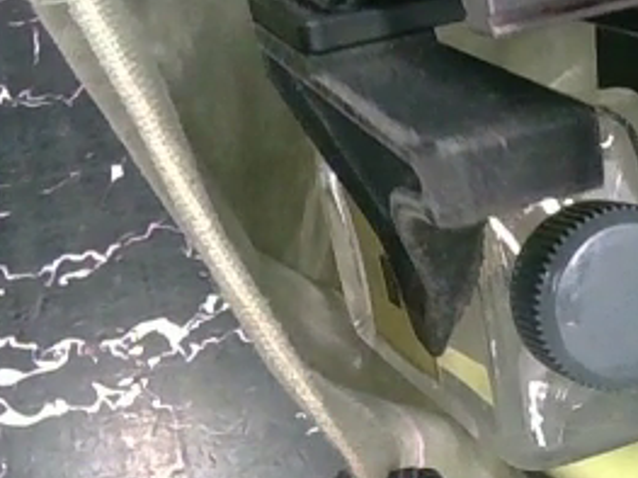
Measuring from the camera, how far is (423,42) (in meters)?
0.150

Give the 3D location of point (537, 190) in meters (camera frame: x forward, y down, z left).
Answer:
(0.110, -0.006, -0.025)

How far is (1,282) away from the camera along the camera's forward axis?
0.427 m

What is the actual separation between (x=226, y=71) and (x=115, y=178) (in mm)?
247

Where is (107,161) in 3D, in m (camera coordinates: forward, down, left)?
(0.436, -0.032, 0.090)

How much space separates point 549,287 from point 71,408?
11.56 inches

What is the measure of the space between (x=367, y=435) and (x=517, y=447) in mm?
59

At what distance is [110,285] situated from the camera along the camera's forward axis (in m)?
0.424

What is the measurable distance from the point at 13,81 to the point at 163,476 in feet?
0.606

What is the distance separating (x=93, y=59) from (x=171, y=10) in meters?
0.017

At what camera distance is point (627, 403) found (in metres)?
0.191

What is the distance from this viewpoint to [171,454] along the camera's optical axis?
406mm

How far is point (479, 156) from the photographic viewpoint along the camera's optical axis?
107mm

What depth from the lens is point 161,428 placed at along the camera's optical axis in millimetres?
409

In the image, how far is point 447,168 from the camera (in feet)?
0.352

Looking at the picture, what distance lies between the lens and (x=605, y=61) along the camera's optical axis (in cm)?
20.6

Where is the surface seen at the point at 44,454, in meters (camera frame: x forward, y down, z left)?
(0.410, 0.092, 0.115)

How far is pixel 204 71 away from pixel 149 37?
1.8 cm
